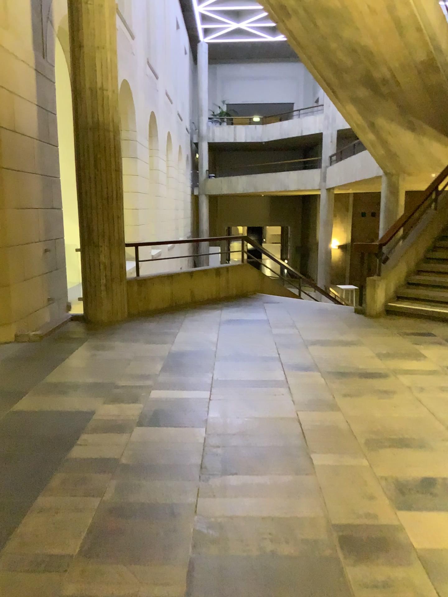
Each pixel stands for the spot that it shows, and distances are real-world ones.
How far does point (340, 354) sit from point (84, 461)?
268 centimetres

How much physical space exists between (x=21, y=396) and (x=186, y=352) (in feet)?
5.27

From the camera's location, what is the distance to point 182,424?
10.3 feet

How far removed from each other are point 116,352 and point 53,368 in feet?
2.18

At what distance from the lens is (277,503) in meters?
2.31

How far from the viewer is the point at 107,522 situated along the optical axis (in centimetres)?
217

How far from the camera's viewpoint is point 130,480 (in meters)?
2.50

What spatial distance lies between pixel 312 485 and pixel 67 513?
3.82ft

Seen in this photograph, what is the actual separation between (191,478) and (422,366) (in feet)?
8.52

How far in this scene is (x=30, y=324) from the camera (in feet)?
16.3

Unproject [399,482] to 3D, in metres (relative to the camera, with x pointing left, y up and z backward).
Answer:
(-0.88, -0.95, -2.48)

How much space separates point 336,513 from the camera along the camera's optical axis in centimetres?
223

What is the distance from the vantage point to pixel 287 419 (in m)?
3.22

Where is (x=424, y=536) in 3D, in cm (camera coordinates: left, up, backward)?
(-85, -103, -209)

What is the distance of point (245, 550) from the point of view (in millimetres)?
1998

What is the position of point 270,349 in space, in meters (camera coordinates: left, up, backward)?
(-0.46, -0.56, -4.77)

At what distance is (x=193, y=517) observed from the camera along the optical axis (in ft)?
7.25

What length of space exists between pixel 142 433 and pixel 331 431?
45.5 inches
